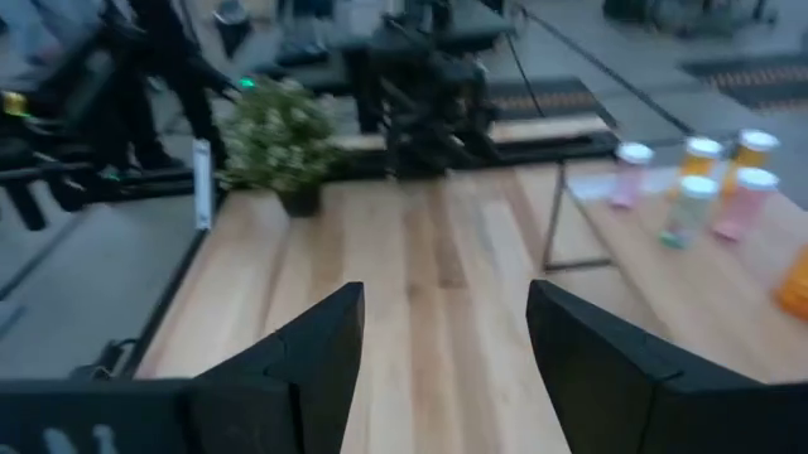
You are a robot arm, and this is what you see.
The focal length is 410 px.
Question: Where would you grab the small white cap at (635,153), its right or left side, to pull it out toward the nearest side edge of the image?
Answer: right

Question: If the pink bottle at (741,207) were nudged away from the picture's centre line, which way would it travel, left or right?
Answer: right

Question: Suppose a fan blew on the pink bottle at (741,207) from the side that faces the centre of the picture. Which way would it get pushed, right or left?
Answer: right

